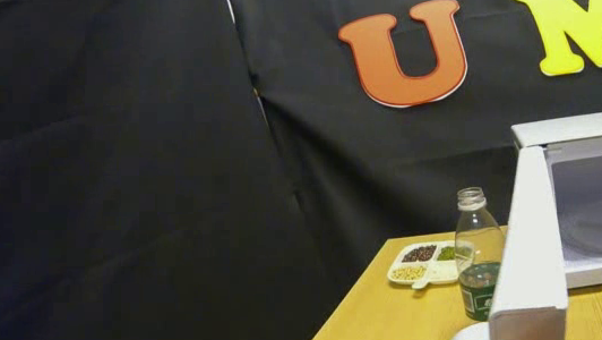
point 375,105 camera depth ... 34 inches
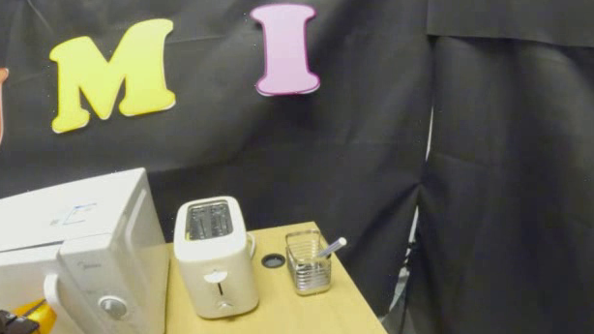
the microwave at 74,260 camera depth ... 13 inches
